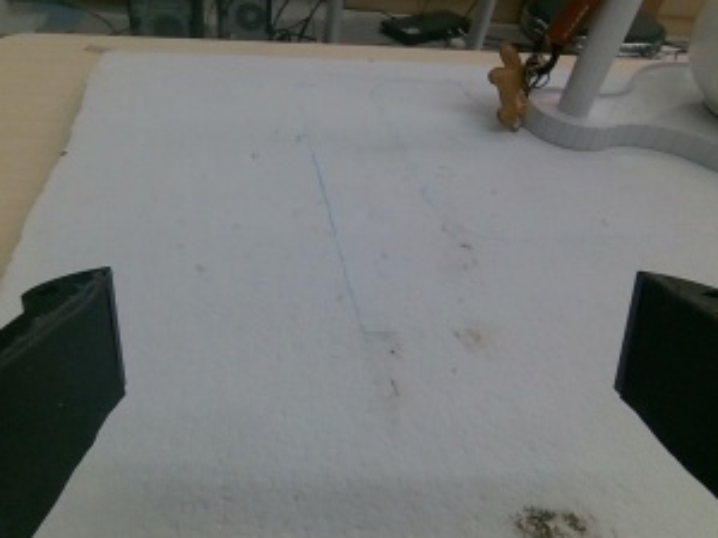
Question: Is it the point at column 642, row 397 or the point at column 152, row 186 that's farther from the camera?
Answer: point at column 152, row 186

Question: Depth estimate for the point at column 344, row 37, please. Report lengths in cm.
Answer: 220.2

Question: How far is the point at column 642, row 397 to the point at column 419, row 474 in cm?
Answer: 8.7

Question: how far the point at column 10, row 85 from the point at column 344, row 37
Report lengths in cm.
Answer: 205.6

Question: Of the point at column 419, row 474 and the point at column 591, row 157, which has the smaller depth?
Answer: point at column 419, row 474

